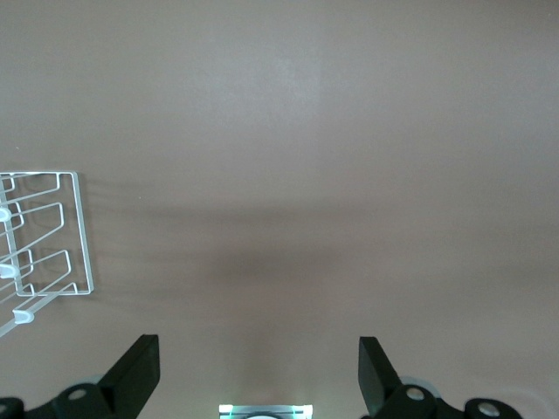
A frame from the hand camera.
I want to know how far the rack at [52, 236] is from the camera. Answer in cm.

60.7 centimetres

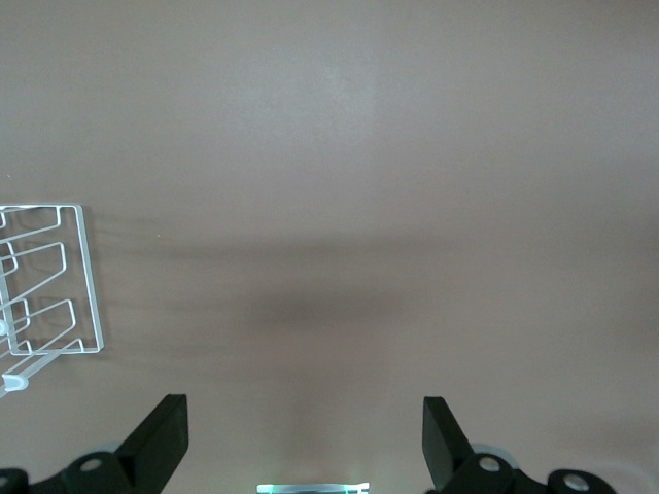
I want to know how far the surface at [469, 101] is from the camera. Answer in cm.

54.8 centimetres

